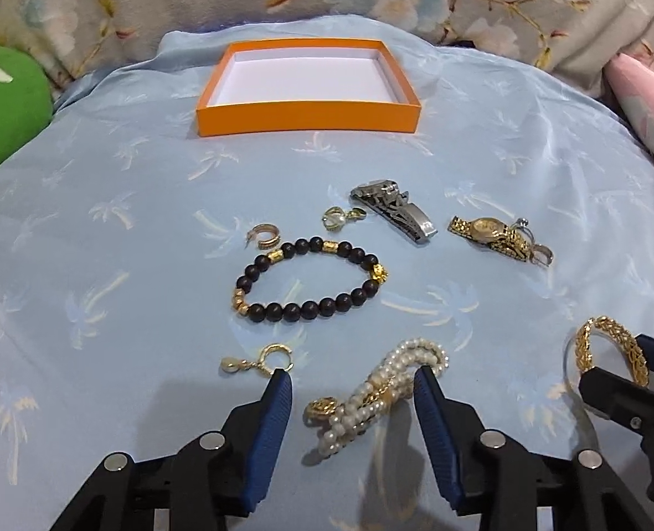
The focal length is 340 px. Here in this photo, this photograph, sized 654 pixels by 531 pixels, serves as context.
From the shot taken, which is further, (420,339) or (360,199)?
(360,199)

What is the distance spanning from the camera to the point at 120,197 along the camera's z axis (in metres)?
0.222

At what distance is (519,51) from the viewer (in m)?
0.503

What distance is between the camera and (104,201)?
0.721 feet

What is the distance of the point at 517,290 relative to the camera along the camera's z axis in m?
0.171

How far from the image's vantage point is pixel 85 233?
194 mm

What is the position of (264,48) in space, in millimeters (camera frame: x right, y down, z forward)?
(-90, -300, 398)

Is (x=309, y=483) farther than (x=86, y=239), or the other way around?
(x=86, y=239)

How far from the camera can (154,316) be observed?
152 mm

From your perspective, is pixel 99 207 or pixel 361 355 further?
pixel 99 207

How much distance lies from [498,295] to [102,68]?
0.651 meters

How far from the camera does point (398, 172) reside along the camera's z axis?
0.248 m

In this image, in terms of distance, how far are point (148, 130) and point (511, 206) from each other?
34.6cm

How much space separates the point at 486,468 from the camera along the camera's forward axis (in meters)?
0.061

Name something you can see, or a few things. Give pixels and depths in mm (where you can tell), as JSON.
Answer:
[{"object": "empty orange box", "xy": [307, 85], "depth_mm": 376}, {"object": "silver watch", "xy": [395, 203], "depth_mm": 202}, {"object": "black bead bracelet", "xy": [308, 279]}, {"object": "gold hoop", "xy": [264, 235]}, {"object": "gold watch", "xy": [497, 237], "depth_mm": 188}, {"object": "small pendant", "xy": [343, 215], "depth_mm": 203}]

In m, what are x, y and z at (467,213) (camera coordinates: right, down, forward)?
(0.095, -0.036, 0.217)

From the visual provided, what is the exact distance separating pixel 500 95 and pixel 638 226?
0.858 feet

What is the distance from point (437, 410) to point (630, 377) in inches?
5.87
